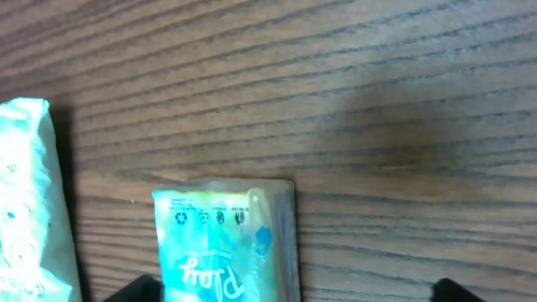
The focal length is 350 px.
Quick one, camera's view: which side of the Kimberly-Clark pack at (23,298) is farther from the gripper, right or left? Left
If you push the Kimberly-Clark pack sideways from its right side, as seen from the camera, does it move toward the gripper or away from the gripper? Away from the gripper
